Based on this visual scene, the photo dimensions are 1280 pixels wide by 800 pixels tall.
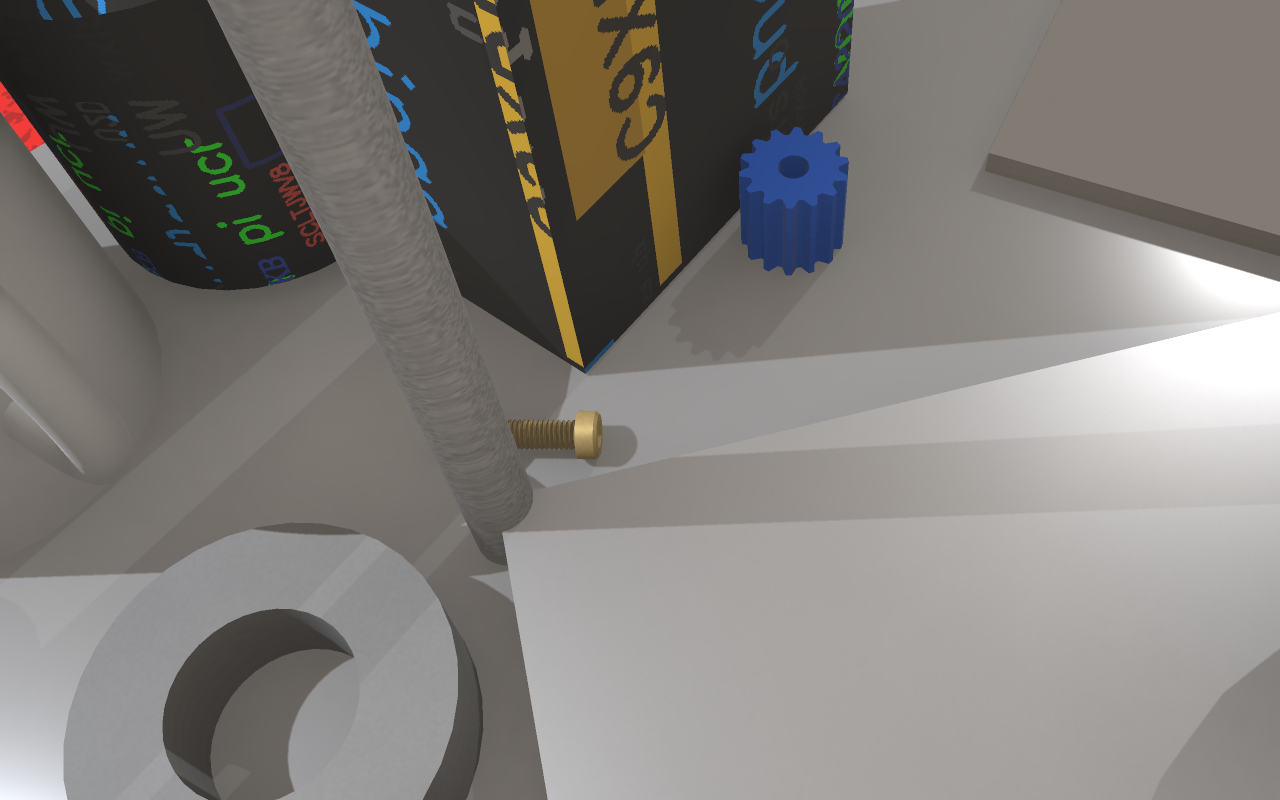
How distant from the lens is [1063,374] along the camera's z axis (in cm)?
21.1

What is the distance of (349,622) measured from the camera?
19.3 cm

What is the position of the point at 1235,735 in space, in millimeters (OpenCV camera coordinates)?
(89, 50, 175)

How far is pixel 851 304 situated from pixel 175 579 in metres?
0.139

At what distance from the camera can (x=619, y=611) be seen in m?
0.195

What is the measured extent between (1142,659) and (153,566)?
6.94 inches

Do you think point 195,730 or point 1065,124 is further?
point 1065,124

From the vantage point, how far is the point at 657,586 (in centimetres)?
19.7

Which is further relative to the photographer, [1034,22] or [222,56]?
[1034,22]

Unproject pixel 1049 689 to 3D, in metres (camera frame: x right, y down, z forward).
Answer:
(0.063, 0.045, 0.181)

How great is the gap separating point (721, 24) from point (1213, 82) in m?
0.120

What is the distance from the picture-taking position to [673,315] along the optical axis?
24.4 centimetres

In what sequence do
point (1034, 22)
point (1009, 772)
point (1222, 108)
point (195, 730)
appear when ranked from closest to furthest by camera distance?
1. point (1009, 772)
2. point (195, 730)
3. point (1222, 108)
4. point (1034, 22)

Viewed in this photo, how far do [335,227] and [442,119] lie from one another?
6.4 cm

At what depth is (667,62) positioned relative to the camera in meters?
0.203

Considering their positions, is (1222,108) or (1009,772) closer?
(1009,772)

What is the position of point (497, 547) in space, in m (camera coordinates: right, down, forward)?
(-0.026, 0.026, 0.210)

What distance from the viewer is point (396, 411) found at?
238 millimetres

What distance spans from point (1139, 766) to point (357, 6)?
167 millimetres

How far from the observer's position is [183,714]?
19.4 cm

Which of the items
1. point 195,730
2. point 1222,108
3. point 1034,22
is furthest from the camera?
point 1034,22

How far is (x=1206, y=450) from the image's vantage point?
0.658ft

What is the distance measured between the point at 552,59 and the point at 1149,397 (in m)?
0.119
